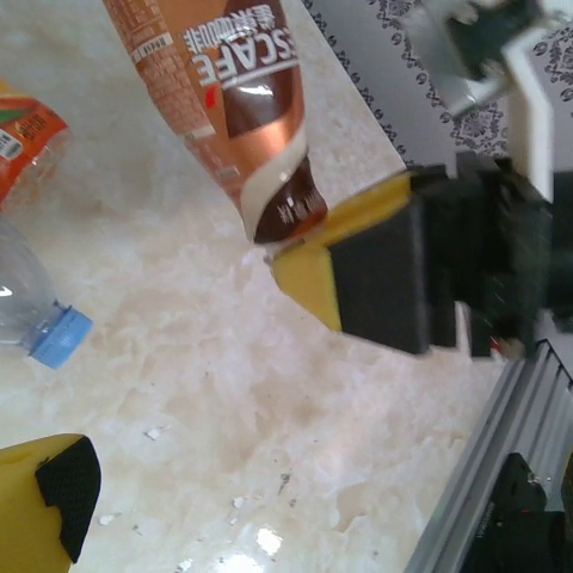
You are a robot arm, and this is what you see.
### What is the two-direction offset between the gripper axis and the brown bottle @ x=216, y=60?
3.8 cm left, 7.3 cm up

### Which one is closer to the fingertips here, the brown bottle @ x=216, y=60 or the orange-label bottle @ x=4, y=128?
the brown bottle

